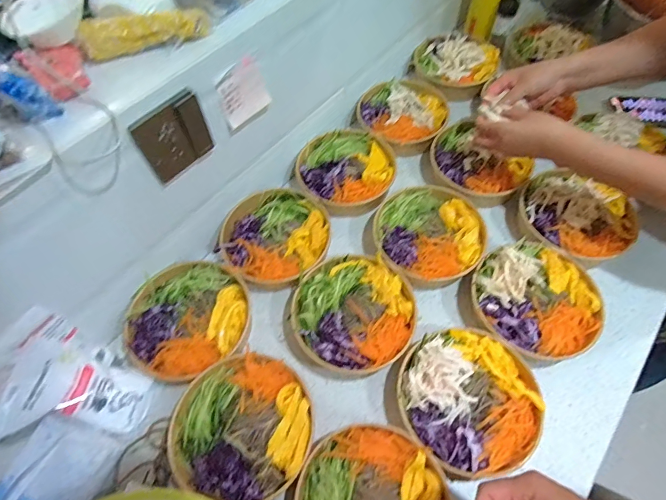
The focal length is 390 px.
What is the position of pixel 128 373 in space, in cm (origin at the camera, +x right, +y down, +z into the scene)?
(-27.7, 16.7, 52.3)

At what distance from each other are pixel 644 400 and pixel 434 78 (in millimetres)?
1292

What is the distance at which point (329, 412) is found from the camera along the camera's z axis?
0.525 metres

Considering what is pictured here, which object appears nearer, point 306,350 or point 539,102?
point 306,350

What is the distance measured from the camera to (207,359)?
526 mm

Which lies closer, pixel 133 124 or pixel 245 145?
pixel 133 124

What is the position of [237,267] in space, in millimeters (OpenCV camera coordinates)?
(-143, 27, 582)

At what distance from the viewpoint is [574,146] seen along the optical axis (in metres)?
0.519

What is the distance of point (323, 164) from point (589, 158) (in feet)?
1.307

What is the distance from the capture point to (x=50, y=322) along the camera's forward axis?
1.526ft

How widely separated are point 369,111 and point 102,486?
71.2cm

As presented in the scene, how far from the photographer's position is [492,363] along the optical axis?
1.650 ft

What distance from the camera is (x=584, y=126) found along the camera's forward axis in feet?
2.414

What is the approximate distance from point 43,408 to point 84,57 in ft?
1.299

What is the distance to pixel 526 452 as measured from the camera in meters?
0.457

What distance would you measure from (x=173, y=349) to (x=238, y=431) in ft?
0.475

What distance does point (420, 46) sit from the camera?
0.836 meters

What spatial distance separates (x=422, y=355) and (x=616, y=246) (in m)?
0.358

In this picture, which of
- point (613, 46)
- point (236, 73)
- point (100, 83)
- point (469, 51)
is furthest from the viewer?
point (469, 51)

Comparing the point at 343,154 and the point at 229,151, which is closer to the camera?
the point at 229,151

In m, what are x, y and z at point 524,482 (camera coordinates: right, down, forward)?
(0.157, 0.192, 0.318)

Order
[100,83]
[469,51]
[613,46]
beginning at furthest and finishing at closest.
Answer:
[469,51] > [613,46] > [100,83]

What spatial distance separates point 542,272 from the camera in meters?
0.563
